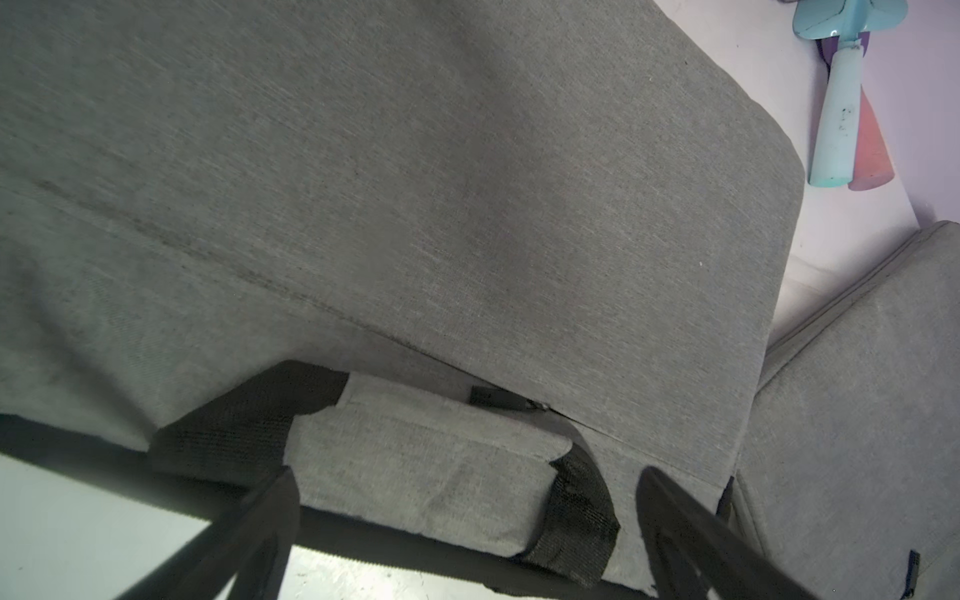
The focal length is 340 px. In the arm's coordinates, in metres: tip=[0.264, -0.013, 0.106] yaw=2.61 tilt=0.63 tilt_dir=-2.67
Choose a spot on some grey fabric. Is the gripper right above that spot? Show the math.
Grey fabric: at (848, 467)
Going straight down, the gripper lands at: (428, 426)
Error right in the image ≈ 0.317 m
Error up in the image ≈ -0.063 m
Image right, in the arm's axes = (cos(yaw), sin(yaw)) = (cos(2.61), sin(2.61)) = (-0.862, 0.507)
Image up, in the arm's axes = (-sin(yaw), cos(yaw)) = (-0.507, -0.862)
Move = error right × image right + error up × image up = 0.317 × (-0.862, 0.507) + (-0.063) × (-0.507, -0.862) = (-0.241, 0.215) m
Goal = tip + move = (0.264, -0.013) + (-0.241, 0.215) = (0.023, 0.202) m
Distance to move = √((-0.241)² + 0.215²) = 0.323 m
Lined up (within 0.02 m)? 0.323 ≥ 0.02, so no
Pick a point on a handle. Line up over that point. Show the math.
Handle: at (831, 169)
Going straight down, the gripper lands at: (428, 426)
Error right in the image ≈ 0.354 m
Error up in the image ≈ 0.160 m
Image right, in the arm's axes = (cos(yaw), sin(yaw)) = (cos(2.61), sin(2.61)) = (-0.862, 0.507)
Image up, in the arm's axes = (-sin(yaw), cos(yaw)) = (-0.507, -0.862)
Move = error right × image right + error up × image up = 0.354 × (-0.862, 0.507) + 0.160 × (-0.507, -0.862) = (-0.386, 0.042) m
Goal = tip + move = (0.264, -0.013) + (-0.386, 0.042) = (-0.122, 0.029) m
Distance to move = √((-0.386)² + 0.042²) = 0.388 m
Already lined up (within 0.02 m)? 0.388 ≥ 0.02, so no
